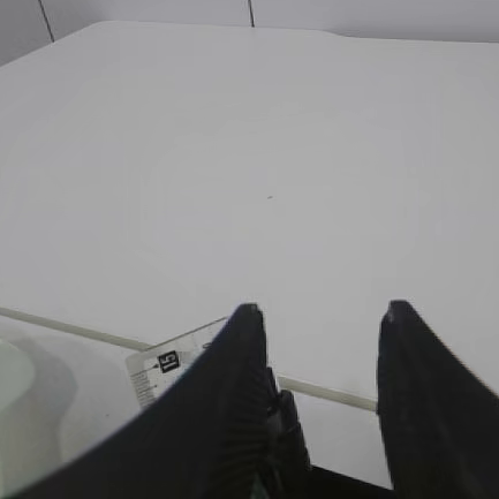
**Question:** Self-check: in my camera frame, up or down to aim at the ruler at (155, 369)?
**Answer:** Down.

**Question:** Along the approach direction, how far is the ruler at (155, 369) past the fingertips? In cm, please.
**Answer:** 2.5 cm.

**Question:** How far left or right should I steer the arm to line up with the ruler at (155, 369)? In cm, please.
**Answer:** 4.5 cm left.

